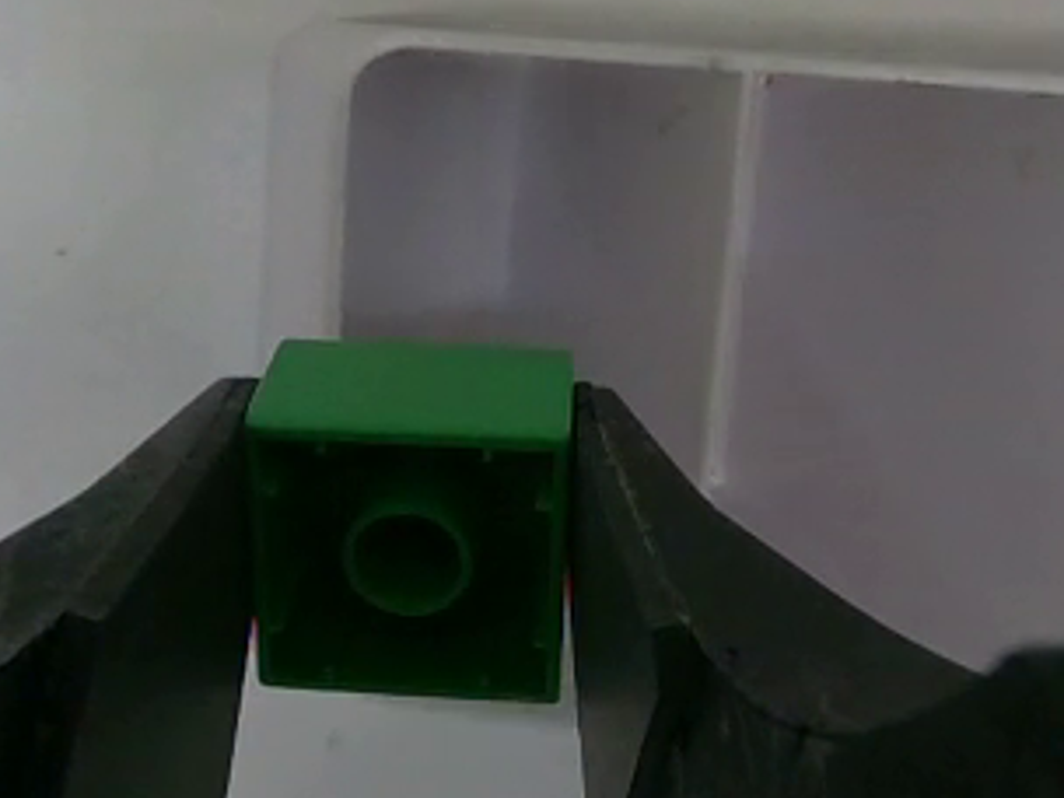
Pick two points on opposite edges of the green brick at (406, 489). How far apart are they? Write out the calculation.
True size ≈ 3.5 cm
Edge pixels: (399, 692), (412, 345)
Apparent size = √((412 − 399)² + (692 − 345)²) = 347 px
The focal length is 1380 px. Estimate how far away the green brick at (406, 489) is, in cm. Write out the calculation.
Distance from the camera = focal length × true size ÷ apparent size = 1380 × 3.5 ÷ 347 = 13.9 cm
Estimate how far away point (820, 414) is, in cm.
27.8
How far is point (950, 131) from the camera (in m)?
0.269
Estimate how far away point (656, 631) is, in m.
0.083
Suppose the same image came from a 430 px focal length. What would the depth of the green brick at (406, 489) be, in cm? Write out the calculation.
Distance from the camera = focal length × true size ÷ apparent size = 430 × 3.5 ÷ 347 = 4.3 cm
